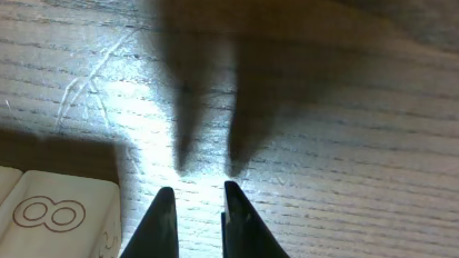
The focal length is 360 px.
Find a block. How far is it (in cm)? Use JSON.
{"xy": [52, 229], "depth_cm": 9.2}
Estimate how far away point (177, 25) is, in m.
0.084
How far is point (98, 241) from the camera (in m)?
0.093
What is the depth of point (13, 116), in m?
0.101
